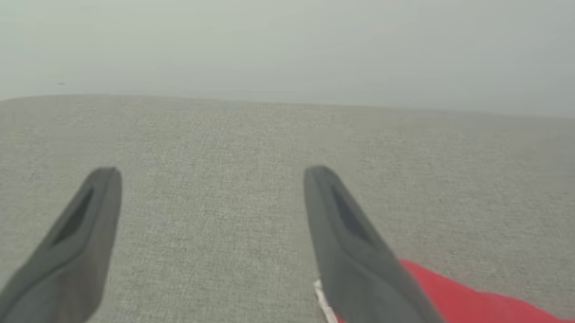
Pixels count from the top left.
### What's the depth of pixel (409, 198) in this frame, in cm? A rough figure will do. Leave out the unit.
33

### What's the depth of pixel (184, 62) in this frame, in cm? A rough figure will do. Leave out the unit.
63

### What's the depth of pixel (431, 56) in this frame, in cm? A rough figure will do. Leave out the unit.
61

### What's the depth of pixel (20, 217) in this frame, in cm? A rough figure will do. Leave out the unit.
30

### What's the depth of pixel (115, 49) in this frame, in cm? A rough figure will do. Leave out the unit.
63

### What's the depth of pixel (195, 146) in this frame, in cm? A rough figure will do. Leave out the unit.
38

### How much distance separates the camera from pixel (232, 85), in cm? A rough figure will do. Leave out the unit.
65

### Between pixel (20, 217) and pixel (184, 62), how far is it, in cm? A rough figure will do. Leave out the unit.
38

